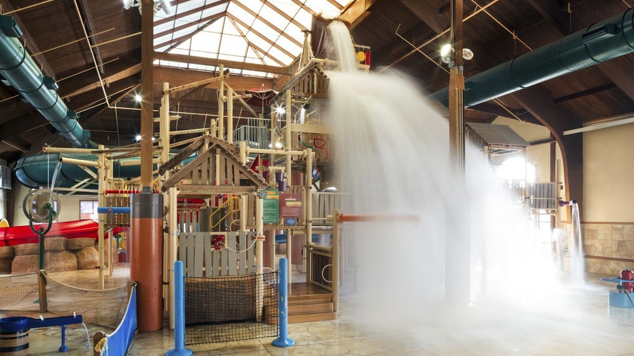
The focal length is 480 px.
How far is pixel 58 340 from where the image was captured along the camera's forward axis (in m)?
7.99

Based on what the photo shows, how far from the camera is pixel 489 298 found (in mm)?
11760

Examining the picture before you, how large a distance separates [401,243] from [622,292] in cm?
513

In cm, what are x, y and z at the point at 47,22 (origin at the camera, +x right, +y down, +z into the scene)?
(-683, -394, 1209)

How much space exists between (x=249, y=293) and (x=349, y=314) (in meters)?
2.32

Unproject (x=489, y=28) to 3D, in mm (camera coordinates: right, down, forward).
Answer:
(5705, -4965, 15881)

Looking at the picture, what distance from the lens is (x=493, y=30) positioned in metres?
15.9

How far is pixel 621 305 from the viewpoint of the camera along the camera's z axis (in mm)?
11034

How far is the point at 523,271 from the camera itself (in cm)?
1666

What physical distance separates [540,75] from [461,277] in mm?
5941

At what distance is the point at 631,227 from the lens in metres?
16.6

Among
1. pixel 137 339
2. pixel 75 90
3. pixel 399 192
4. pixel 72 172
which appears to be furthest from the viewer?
pixel 72 172

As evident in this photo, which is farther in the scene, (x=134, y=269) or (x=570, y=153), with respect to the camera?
(x=570, y=153)

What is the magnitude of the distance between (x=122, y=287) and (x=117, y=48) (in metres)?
10.5

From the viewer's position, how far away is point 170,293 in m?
8.86

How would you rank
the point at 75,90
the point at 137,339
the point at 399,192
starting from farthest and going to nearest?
the point at 75,90 → the point at 399,192 → the point at 137,339

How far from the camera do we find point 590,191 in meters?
18.2

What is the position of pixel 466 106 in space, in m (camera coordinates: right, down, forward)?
(5.29, -2.52, 16.92)

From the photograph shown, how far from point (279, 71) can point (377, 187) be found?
10.3 metres

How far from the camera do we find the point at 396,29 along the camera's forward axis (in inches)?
680

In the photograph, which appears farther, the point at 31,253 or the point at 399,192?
the point at 31,253

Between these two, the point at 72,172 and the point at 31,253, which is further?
the point at 72,172

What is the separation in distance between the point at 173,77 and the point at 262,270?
52.6 ft
